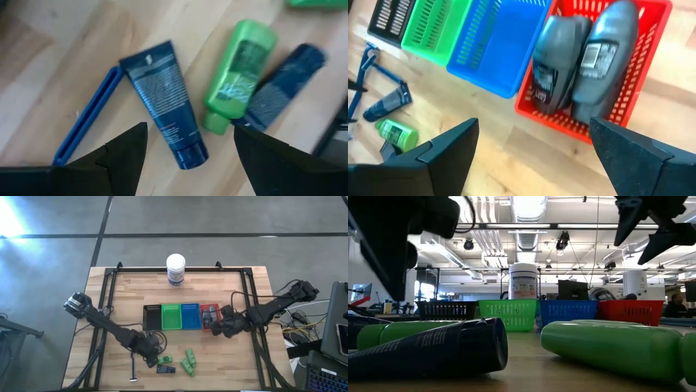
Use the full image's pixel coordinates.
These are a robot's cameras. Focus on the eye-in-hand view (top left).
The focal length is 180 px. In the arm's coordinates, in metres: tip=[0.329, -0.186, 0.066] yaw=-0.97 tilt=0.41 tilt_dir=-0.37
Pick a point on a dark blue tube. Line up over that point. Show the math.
Dark blue tube: pixel (165, 103)
Going straight down, the gripper lands at: (175, 120)
Gap right in the picture ≈ -0.007 m
Gap up in the picture ≈ 0.012 m
Picture right, in the arm's axes = (cos(yaw), sin(yaw)) = (cos(-0.97), sin(-0.97)) = (0.565, -0.825)
Picture up, in the arm's axes = (-sin(yaw), cos(yaw)) = (0.825, 0.565)
Move = gap right × picture right + gap up × picture up = -0.007 × (0.565, -0.825) + 0.012 × (0.825, 0.565) = (0.006, 0.013) m
Target = tip + move = (0.329, -0.186) + (0.006, 0.013) = (0.335, -0.173) m
Length of the move = √(0.006² + 0.013²) = 0.014 m
Lined up before moving (within 0.02 m)? 0.014 < 0.02, so yes
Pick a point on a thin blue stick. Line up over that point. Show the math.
Thin blue stick: pixel (89, 117)
Going straight down, the gripper lands at: (175, 120)
Gap right in the picture ≈ -0.063 m
Gap up in the picture ≈ 0.002 m
Picture right, in the arm's axes = (cos(yaw), sin(yaw)) = (cos(-0.97), sin(-0.97)) = (0.565, -0.825)
Picture up, in the arm's axes = (-sin(yaw), cos(yaw)) = (0.825, 0.565)
Move = gap right × picture right + gap up × picture up = -0.063 × (0.565, -0.825) + 0.002 × (0.825, 0.565) = (-0.034, 0.053) m
Target = tip + move = (0.329, -0.186) + (-0.034, 0.053) = (0.295, -0.133) m
Length of the move = √((-0.034)² + 0.053²) = 0.063 m
Lined up before moving (within 0.02 m)? 0.063 ≥ 0.02, so no
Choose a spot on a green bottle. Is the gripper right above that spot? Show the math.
Green bottle: pixel (238, 81)
Going straight down, the gripper lands at: (175, 120)
Gap right in the picture ≈ 0.052 m
Gap up in the picture ≈ 0.028 m
Picture right, in the arm's axes = (cos(yaw), sin(yaw)) = (cos(-0.97), sin(-0.97)) = (0.565, -0.825)
Picture up, in the arm's axes = (-sin(yaw), cos(yaw)) = (0.825, 0.565)
Move = gap right × picture right + gap up × picture up = 0.052 × (0.565, -0.825) + 0.028 × (0.825, 0.565) = (0.052, -0.027) m
Target = tip + move = (0.329, -0.186) + (0.052, -0.027) = (0.381, -0.213) m
Length of the move = √(0.052² + (-0.027)²) = 0.059 m
Lined up (within 0.02 m)? 0.059 ≥ 0.02, so no
